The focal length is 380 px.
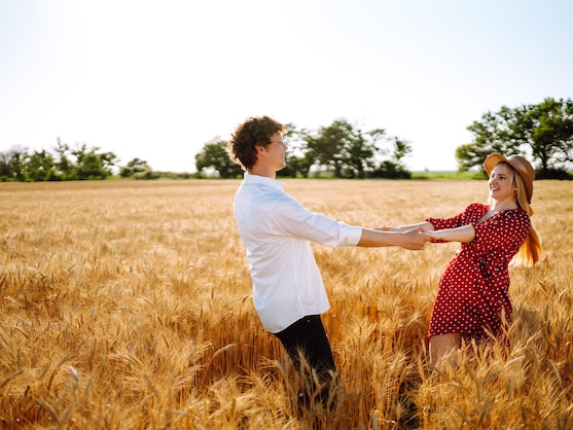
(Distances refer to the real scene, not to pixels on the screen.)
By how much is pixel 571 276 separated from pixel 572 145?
175ft

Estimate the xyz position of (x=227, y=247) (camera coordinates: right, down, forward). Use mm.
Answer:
(-880, 485, 5755)

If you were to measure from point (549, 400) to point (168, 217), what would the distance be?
12.5m

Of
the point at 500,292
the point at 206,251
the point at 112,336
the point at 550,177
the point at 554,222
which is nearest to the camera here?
the point at 112,336

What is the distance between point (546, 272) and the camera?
12.7ft

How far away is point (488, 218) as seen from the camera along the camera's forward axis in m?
2.95

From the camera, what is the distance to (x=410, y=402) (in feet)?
7.43

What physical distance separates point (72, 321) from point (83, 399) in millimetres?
1256

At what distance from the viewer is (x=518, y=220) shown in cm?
274

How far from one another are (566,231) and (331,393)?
7.95 m

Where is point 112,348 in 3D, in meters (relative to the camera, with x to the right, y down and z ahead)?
(-0.97, 0.74, 2.14)

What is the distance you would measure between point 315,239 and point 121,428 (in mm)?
1272

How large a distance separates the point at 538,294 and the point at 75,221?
1145 centimetres

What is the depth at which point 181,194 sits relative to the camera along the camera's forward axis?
2820cm

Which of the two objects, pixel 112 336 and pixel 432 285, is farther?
pixel 432 285

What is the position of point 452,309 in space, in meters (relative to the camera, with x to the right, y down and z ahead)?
(1.19, 0.67, 2.75)

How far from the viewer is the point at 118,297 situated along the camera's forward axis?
3092 mm

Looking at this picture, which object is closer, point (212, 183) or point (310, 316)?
point (310, 316)

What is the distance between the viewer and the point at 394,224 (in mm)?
11332

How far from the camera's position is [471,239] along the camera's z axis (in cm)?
282

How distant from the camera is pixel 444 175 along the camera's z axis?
2723 inches

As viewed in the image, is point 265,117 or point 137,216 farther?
point 137,216

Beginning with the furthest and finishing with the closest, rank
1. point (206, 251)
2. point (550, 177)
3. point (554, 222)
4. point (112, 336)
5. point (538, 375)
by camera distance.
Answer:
point (550, 177)
point (554, 222)
point (206, 251)
point (112, 336)
point (538, 375)
